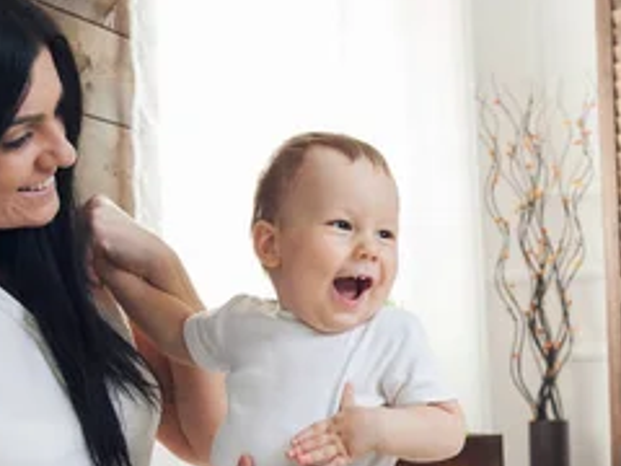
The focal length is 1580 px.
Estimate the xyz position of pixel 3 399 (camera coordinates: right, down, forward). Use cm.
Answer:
(-29, 16, 151)

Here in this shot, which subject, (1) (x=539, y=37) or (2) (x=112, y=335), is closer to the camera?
(2) (x=112, y=335)

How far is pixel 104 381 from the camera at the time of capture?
1.63m

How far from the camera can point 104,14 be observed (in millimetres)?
2984

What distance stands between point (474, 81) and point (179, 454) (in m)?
3.37

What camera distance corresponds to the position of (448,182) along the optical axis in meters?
4.77

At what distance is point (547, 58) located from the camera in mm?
5098

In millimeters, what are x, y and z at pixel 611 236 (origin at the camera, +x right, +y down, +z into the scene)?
(834, 10, 4343)

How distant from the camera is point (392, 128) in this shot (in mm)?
4679

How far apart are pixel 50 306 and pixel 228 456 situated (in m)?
0.24

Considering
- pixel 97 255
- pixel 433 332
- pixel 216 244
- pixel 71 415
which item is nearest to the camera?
pixel 71 415

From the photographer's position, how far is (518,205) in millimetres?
5010

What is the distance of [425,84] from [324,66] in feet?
1.66

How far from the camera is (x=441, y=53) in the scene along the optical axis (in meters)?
4.85

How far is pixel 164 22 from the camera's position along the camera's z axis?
11.8 feet

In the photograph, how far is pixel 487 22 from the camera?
5.20 meters

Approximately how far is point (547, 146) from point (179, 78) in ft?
5.78

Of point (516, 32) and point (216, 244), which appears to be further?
point (516, 32)

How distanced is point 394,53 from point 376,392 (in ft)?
10.4

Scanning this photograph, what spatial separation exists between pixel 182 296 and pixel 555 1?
3.44 m

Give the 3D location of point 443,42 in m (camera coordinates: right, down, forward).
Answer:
(0.41, -0.58, 4.86)

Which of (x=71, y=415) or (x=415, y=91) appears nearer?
(x=71, y=415)

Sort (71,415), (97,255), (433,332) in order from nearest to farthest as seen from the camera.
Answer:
(71,415) < (97,255) < (433,332)
